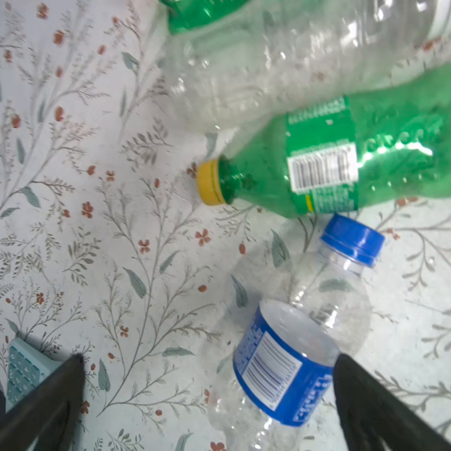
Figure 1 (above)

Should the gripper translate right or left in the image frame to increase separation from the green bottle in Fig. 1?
Left

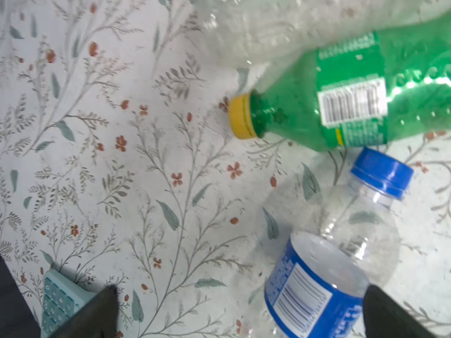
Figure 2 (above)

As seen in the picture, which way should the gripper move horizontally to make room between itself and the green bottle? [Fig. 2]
Left

